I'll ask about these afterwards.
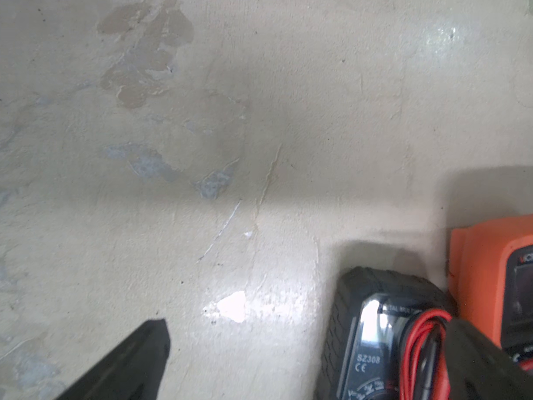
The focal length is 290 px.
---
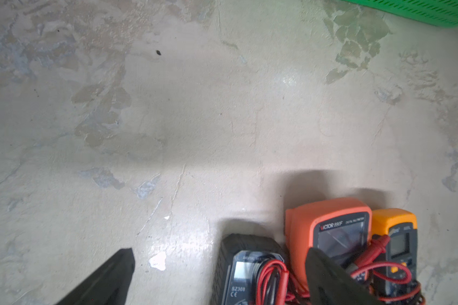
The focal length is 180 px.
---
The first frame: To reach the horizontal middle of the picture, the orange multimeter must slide left.
